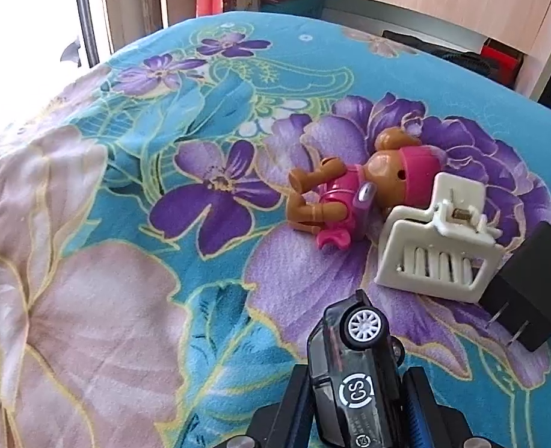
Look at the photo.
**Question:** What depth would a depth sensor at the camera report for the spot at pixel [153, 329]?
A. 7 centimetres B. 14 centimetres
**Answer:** B.

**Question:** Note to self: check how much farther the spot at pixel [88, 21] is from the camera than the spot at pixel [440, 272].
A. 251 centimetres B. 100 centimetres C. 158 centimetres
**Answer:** B.

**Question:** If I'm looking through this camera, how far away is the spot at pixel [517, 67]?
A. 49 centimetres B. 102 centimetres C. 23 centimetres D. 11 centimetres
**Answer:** B.

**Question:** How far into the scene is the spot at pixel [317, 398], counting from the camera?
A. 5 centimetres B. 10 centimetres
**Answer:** B.

